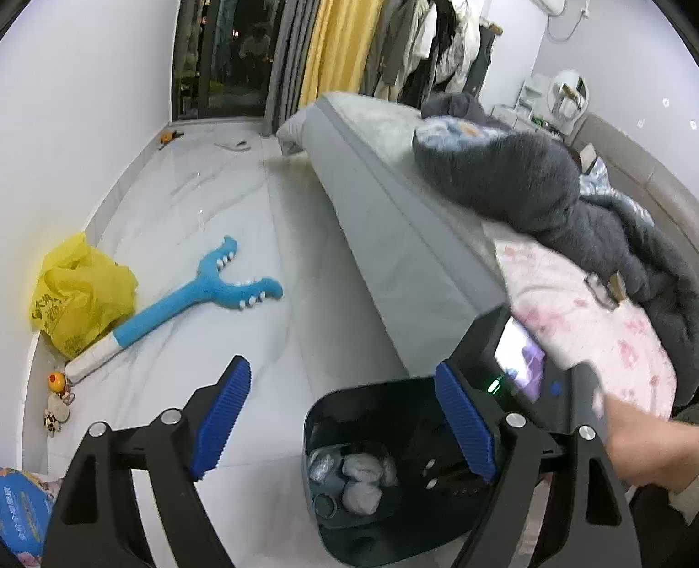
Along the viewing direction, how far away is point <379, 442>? 51.8 cm
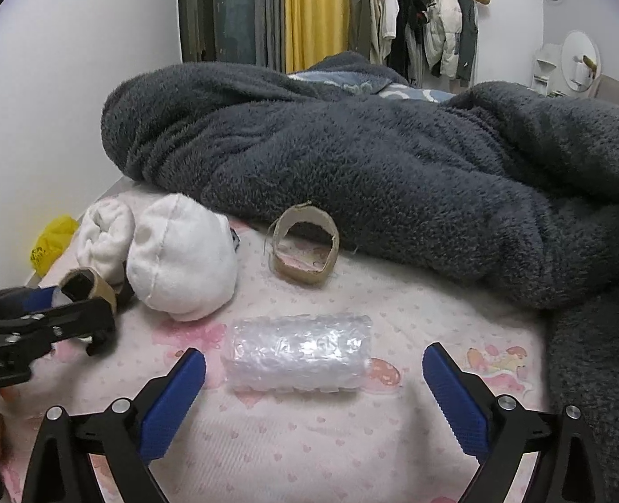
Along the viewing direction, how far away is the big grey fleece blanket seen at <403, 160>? 17.1 cm
